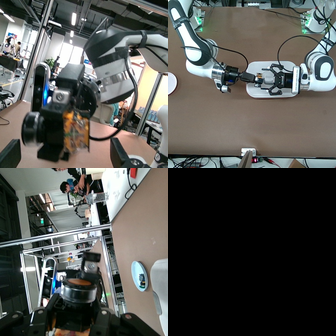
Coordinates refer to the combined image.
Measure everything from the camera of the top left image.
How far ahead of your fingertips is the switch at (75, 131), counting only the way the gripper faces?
2.4 centimetres

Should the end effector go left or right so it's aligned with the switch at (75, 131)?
Right

